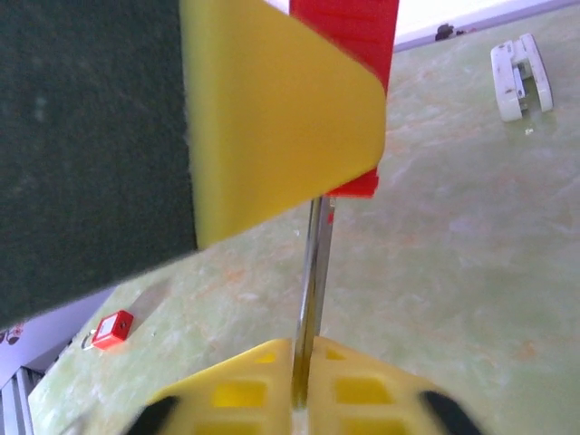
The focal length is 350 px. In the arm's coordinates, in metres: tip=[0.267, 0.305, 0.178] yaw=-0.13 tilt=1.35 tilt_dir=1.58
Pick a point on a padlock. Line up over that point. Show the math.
Padlock: pixel (112, 331)
Going straight down, the gripper lands: below the picture
Gap right in the picture ≈ -0.362 m
Gap up in the picture ≈ 0.206 m
Picture right, in the arm's axes = (cos(yaw), sin(yaw)) = (cos(-0.13), sin(-0.13)) = (0.992, -0.130)
Picture up, in the arm's axes = (-sin(yaw), cos(yaw)) = (0.130, 0.992)
Move = gap right · picture right + gap up · picture up = -0.362 · (0.992, -0.130) + 0.206 · (0.130, 0.992) = (-0.332, 0.251) m
Target = tip + move = (0.267, 0.305) + (-0.332, 0.251) = (-0.065, 0.556) m
Length of the move = √((-0.332)² + 0.251²) = 0.416 m
Lined up already (within 0.02 m)? 0.416 ≥ 0.02, so no
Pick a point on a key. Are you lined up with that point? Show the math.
Key: pixel (314, 273)
Going straight down, the gripper lands: below the picture
Gap right in the picture ≈ 0.016 m
Gap up in the picture ≈ 0.010 m
Picture right, in the arm's axes = (cos(yaw), sin(yaw)) = (cos(-0.13), sin(-0.13)) = (0.992, -0.130)
Picture up, in the arm's axes = (-sin(yaw), cos(yaw)) = (0.130, 0.992)
Move = gap right · picture right + gap up · picture up = 0.016 · (0.992, -0.130) + 0.010 · (0.130, 0.992) = (0.017, 0.008) m
Target = tip + move = (0.267, 0.305) + (0.017, 0.008) = (0.284, 0.313) m
Length of the move = √(0.017² + 0.008²) = 0.019 m
Lined up (within 0.02 m)? 0.019 < 0.02, so yes
